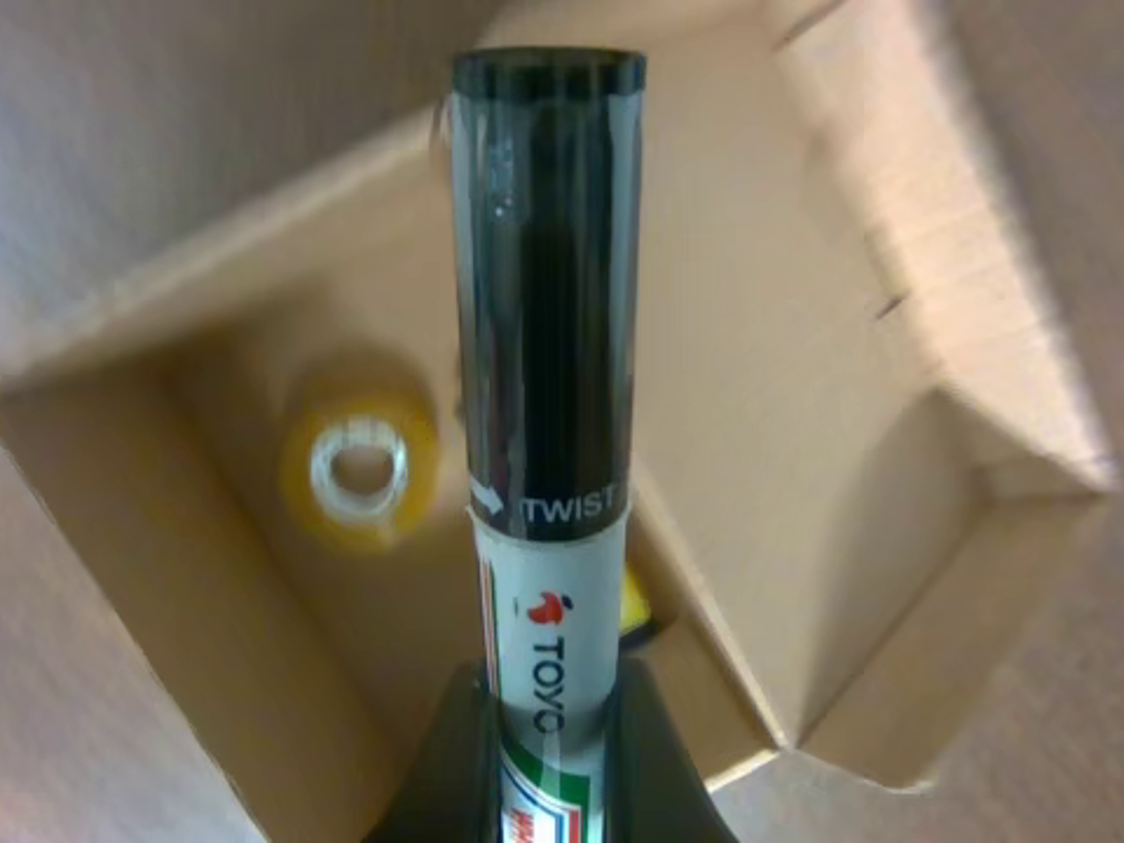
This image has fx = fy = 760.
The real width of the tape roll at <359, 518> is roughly 5.5 centimeters.
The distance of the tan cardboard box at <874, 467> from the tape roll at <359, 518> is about 18.1 centimeters.
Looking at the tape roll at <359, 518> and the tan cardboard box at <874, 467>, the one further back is the tape roll.
